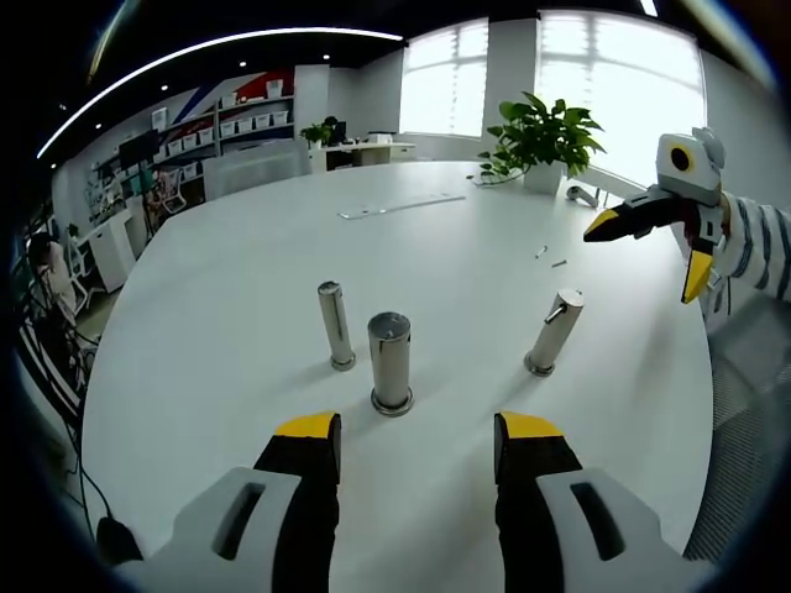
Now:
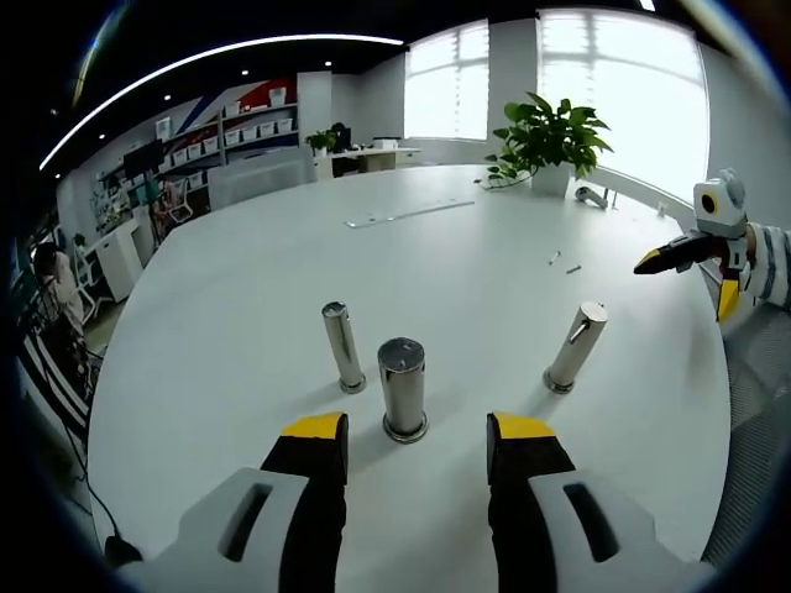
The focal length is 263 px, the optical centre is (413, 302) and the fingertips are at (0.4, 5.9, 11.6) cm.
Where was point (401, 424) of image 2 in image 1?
[387, 398]
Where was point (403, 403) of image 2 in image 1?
[390, 377]
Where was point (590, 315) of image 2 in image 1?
[567, 300]
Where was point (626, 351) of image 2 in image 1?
[606, 340]
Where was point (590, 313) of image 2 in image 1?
[567, 298]
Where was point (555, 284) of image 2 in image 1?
[540, 277]
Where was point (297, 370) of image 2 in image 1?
[290, 349]
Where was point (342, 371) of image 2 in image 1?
[334, 349]
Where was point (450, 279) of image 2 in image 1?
[439, 269]
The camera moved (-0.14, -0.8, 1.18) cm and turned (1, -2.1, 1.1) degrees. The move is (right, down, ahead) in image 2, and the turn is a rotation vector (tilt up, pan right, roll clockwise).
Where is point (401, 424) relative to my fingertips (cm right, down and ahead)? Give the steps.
In image 1: (387, 398)
Lens distortion: too large to triangulate
Estimated depth: about 12.7 cm
Right of the camera: about -0.6 cm
Down from the camera: about 6.4 cm
From the fingertips = (right, down, depth) - fingertips = (-0.6, 6.4, 12.7) - (0.4, 5.9, 11.6) = (-1.0, 0.5, 1.1) cm
Would the fingertips close on that exact spot? maybe
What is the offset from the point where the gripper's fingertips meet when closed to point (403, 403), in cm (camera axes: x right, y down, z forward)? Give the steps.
In image 1: (390, 377)
Lens distortion: too large to triangulate
Estimated depth: about 11.4 cm
Right of the camera: about -0.4 cm
Down from the camera: about 4.6 cm
From the fingertips = (right, down, depth) - fingertips = (-0.4, 4.6, 11.4) - (0.4, 5.9, 11.6) = (-0.8, -1.3, -0.2) cm
Would the fingertips close on that exact spot? maybe
